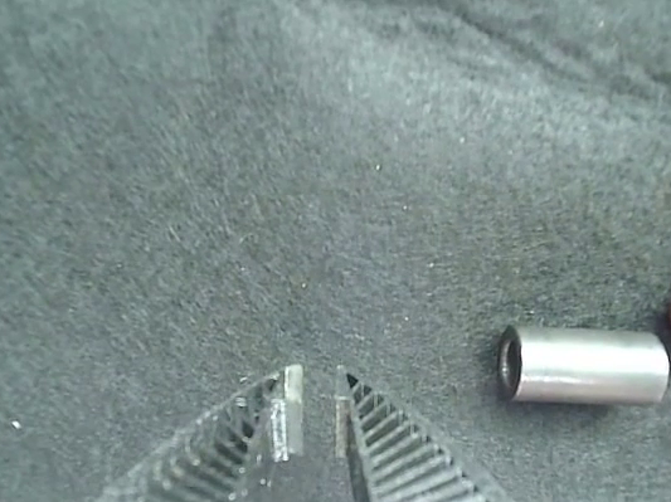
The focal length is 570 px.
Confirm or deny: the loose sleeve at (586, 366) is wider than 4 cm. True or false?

false

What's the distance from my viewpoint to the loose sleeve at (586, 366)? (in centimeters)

It's about 12 cm away.

